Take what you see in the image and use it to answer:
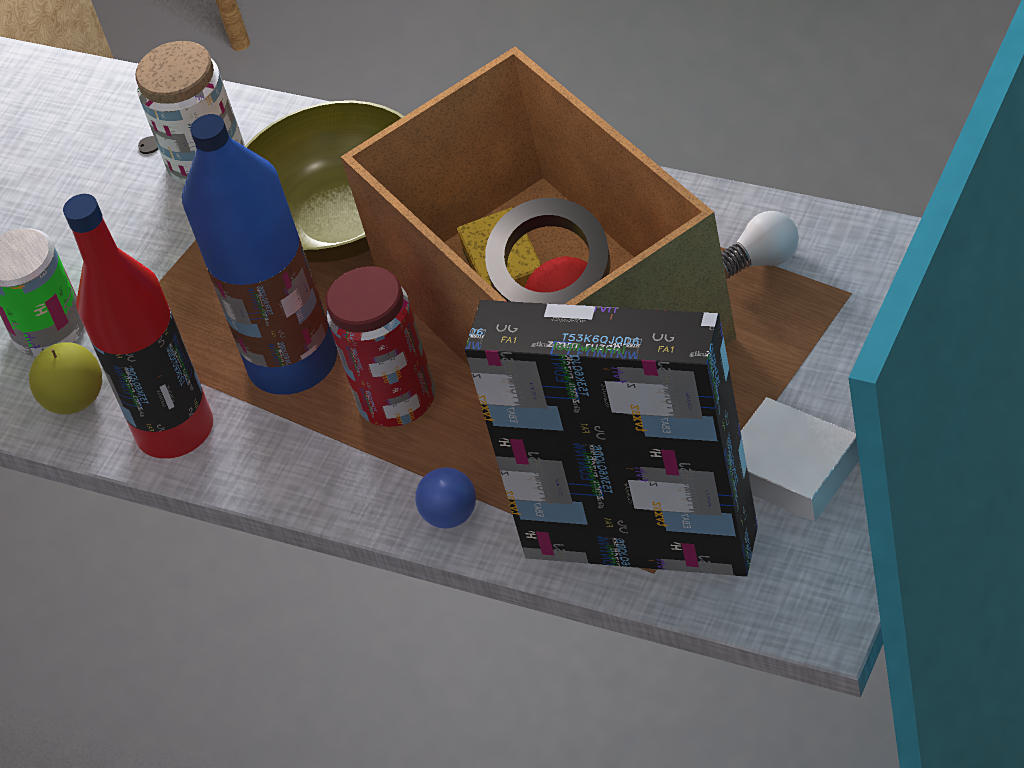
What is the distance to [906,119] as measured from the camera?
145.08 inches

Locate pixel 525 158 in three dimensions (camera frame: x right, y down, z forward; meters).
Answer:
(0.013, -0.218, 2.688)

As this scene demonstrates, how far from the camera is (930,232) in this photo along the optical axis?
2037mm

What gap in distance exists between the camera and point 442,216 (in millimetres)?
2665

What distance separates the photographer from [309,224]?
2.734 metres

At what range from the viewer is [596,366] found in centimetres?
219.5

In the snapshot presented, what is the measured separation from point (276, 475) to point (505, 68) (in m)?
0.436

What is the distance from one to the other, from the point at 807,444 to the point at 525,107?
18.18 inches

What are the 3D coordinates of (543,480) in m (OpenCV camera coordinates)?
(0.026, 0.081, 2.331)

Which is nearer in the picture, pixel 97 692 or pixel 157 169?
pixel 157 169

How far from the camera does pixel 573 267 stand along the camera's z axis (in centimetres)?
249.0

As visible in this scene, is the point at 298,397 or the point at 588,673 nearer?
the point at 298,397

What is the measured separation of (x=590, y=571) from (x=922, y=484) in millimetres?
377

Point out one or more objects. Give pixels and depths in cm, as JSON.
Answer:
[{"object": "ball", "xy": [445, 497], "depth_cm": 242.8}, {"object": "box", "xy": [796, 458], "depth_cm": 240.5}]

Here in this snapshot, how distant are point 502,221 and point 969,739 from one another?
0.622 m

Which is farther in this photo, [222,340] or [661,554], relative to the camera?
[222,340]

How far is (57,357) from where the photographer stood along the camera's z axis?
259.7 centimetres

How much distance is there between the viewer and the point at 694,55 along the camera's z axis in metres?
3.835
